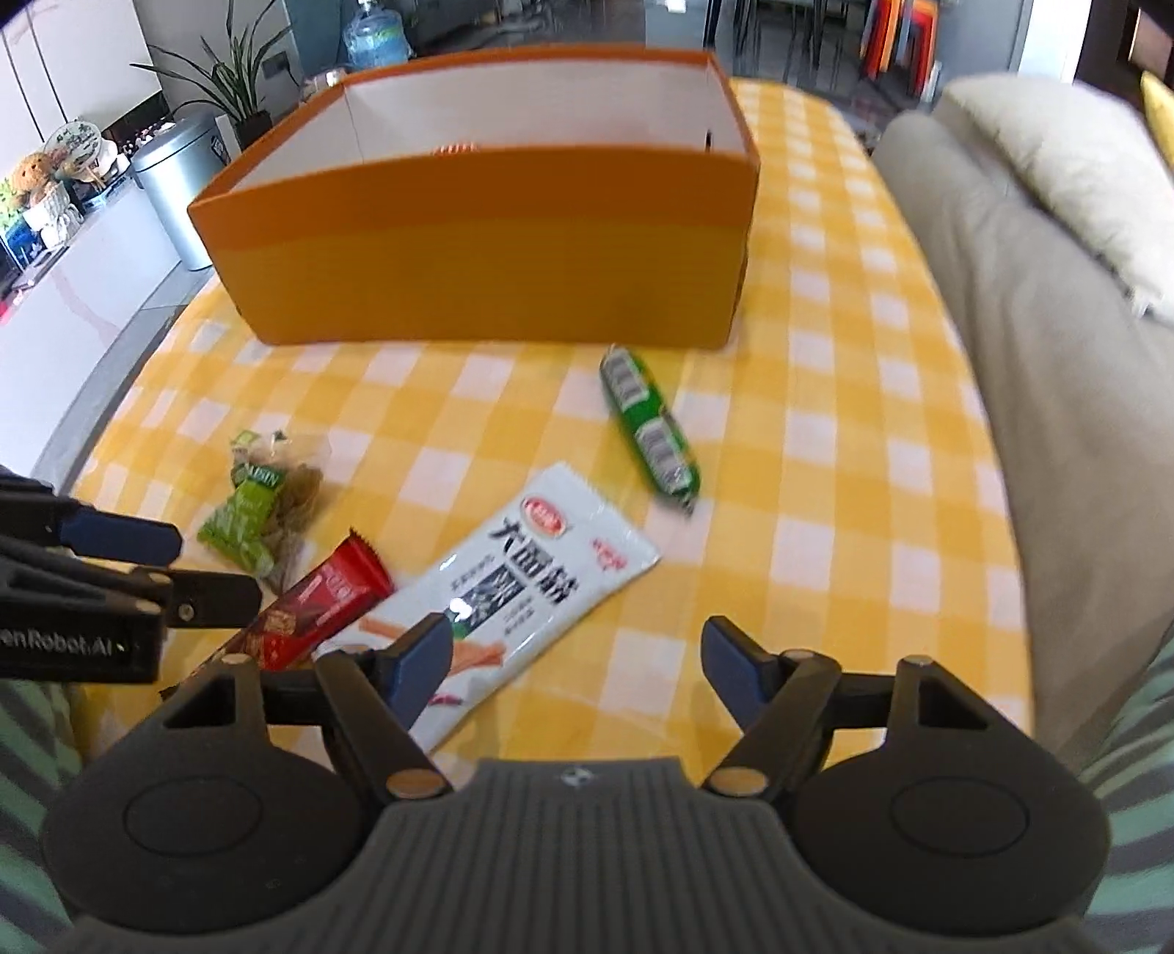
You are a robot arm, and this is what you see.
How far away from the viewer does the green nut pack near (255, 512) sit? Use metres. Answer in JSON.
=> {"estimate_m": 0.212}
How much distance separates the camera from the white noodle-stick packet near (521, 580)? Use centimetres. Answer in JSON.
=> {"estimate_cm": 21.4}
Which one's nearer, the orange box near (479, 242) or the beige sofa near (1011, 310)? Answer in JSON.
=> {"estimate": "orange box"}
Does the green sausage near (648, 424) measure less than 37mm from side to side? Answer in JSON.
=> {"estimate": true}
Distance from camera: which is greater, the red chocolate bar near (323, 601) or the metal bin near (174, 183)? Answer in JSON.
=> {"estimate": "metal bin"}
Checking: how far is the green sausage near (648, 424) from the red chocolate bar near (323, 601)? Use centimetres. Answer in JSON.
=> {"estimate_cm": 15.7}
